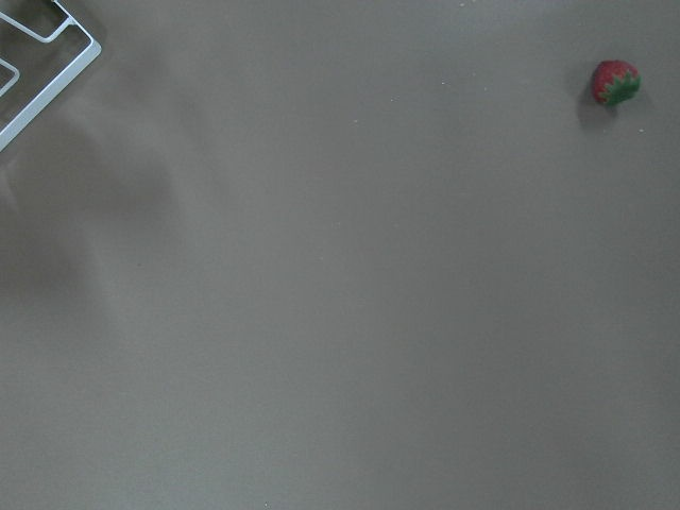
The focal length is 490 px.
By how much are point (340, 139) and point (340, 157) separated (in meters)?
0.014

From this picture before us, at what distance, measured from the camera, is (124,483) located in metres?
0.374

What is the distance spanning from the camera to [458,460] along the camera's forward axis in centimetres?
38.1

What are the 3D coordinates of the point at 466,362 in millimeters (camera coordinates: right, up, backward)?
(98, -81, -382)

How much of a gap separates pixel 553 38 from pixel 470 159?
0.117 meters

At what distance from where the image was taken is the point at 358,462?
0.379m

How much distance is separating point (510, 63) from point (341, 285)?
0.717 feet

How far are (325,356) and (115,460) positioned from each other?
178 mm

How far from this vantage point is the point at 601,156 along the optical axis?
0.387 meters

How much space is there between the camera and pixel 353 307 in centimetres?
38.0

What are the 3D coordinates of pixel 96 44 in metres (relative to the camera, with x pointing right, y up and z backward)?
(-0.184, 0.161, -0.372)

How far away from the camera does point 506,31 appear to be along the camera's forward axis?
387mm

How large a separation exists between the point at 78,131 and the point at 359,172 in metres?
0.218

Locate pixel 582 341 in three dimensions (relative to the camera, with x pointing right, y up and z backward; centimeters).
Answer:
(18.9, -6.5, -38.5)

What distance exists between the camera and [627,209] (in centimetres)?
38.7

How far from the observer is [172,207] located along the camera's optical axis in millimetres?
378

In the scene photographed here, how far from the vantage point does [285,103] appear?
38.2 centimetres

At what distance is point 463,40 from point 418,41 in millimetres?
36
